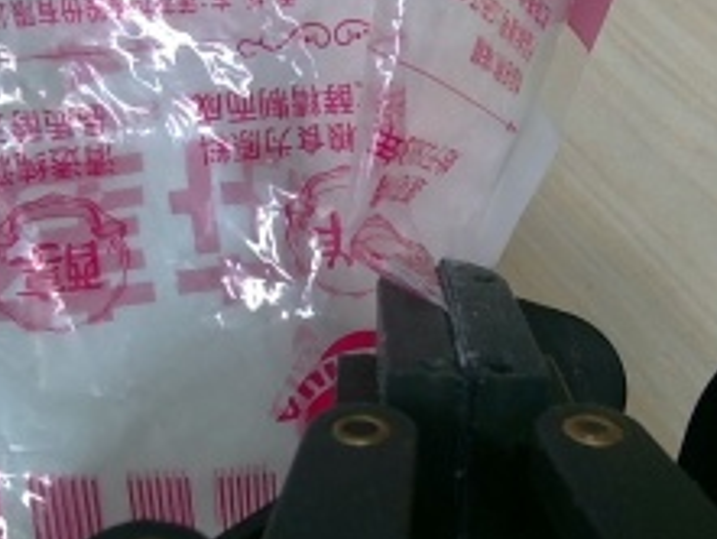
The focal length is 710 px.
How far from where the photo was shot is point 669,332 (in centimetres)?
22.5

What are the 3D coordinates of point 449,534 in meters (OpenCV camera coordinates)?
(0.011, 0.031, 0.081)

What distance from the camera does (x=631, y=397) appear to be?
0.22m

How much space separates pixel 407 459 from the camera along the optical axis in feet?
0.22

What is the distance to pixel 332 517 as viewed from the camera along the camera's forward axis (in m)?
0.06

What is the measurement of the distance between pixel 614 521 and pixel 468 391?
2.6cm

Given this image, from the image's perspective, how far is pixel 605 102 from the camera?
248mm

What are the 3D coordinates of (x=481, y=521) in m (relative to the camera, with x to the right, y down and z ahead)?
(0.014, 0.029, 0.081)

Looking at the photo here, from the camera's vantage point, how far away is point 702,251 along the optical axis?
0.748 ft

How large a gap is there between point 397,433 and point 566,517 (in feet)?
0.06

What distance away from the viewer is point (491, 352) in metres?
0.09

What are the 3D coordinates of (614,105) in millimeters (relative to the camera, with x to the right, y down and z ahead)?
(91, -58, 247)

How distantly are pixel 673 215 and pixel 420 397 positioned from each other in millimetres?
183

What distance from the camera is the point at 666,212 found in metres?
0.23

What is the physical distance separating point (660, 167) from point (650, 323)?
2.12 inches

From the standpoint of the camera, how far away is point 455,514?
0.08 meters
